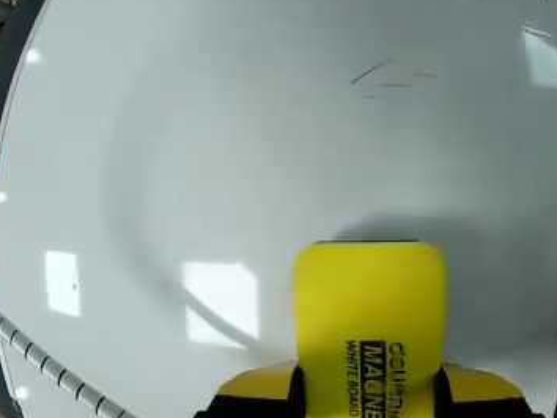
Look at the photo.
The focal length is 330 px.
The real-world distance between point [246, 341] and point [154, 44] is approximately 0.178 m.
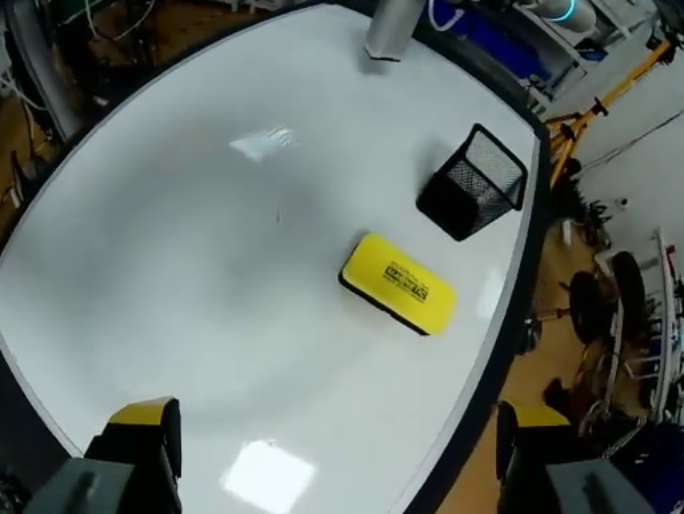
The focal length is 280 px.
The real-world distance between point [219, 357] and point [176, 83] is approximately 0.373 m.
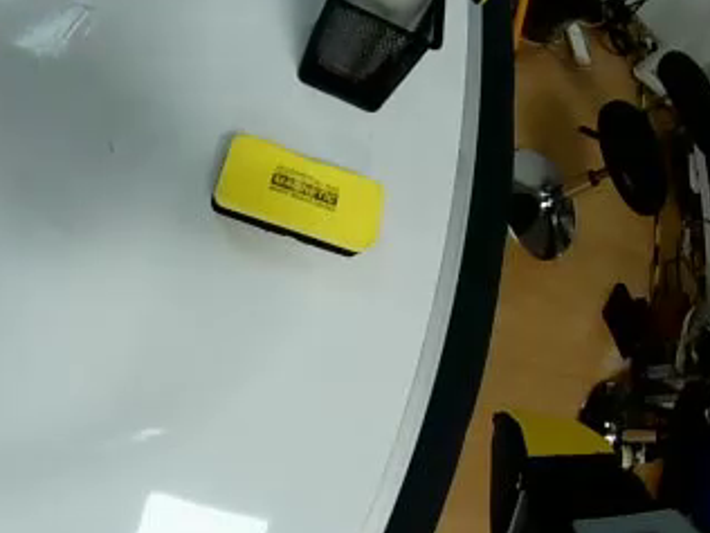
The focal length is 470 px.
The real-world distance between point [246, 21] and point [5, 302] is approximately 0.282 m.
